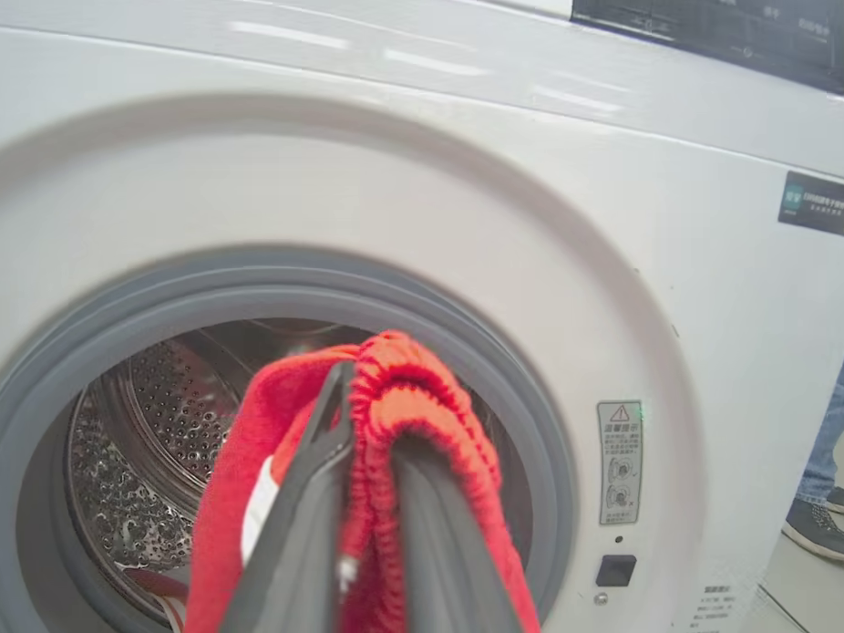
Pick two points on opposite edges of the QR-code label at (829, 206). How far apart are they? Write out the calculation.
Physical size ~ 2.4 cm
Opposite edges: (824, 232), (835, 182)
Size in the image = sqrt((835 - 824)**2 + (232 - 182)**2) = 51 px
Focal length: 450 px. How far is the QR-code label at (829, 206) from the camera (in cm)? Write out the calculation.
Distance from the camera = focal length * physical size / size in the image = 450 * 2.4 / 51 = 21.2 cm
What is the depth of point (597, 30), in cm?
17.7
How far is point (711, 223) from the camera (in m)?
0.200
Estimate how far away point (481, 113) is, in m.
0.179
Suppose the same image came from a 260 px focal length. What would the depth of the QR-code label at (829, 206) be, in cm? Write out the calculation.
Distance from the camera = focal length * physical size / size in the image = 260 * 2.4 / 51 = 12.2 cm
